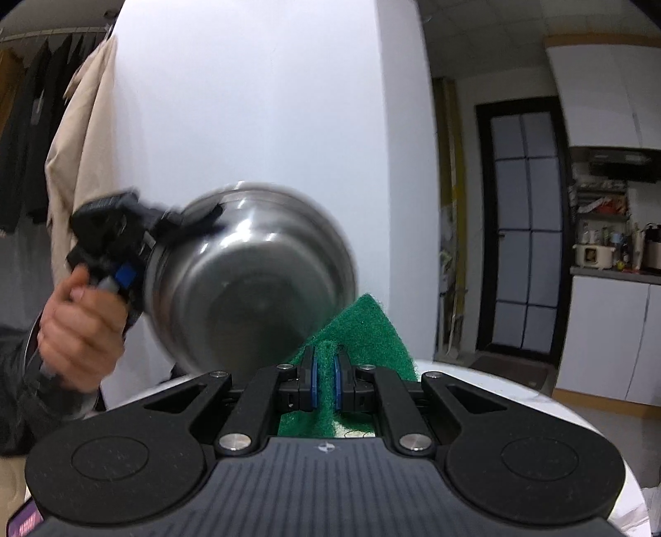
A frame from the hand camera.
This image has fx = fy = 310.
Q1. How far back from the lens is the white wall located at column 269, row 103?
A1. 889mm

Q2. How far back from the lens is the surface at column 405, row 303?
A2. 746mm

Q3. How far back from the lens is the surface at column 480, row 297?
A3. 2052mm

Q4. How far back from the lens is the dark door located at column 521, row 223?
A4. 1823mm

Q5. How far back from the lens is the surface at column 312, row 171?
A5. 799mm

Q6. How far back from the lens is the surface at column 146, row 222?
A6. 160mm

